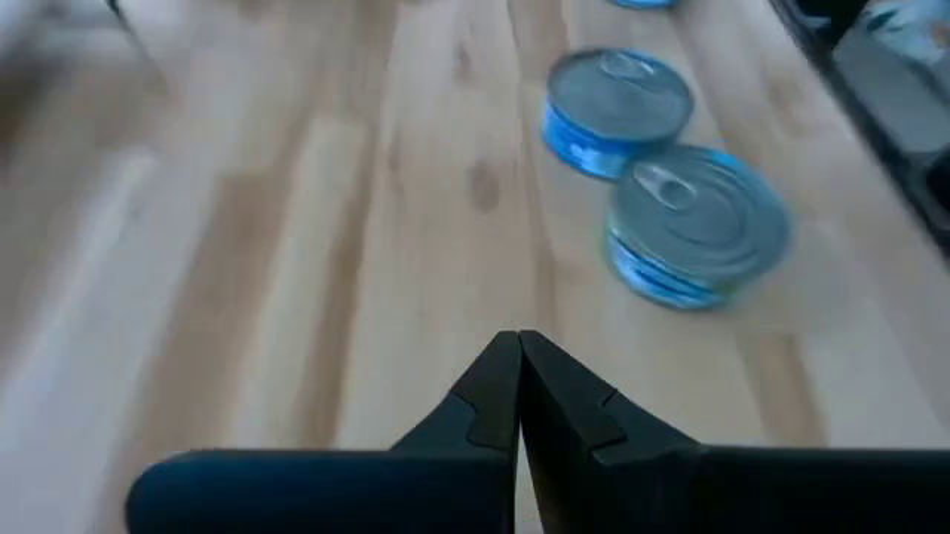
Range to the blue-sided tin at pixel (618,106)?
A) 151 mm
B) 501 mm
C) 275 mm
C
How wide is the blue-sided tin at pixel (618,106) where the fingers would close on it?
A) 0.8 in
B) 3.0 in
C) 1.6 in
B
